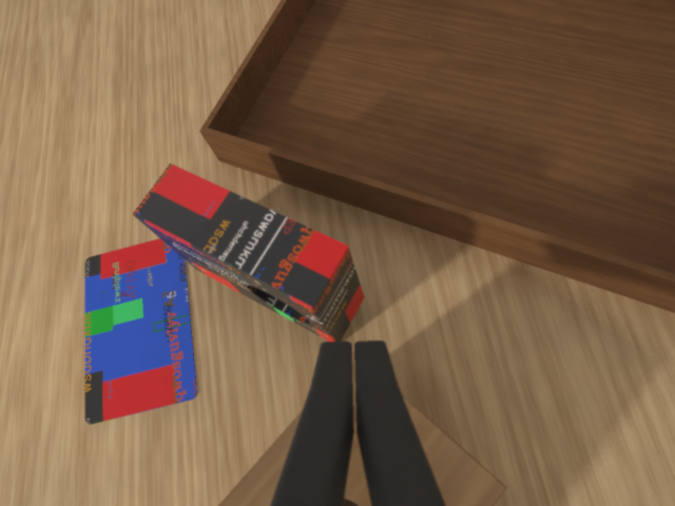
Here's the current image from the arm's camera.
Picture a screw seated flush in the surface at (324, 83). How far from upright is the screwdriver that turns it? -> 0°
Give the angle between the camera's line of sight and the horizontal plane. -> 66°
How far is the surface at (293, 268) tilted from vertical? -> 90°
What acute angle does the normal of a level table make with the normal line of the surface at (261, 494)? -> 0°
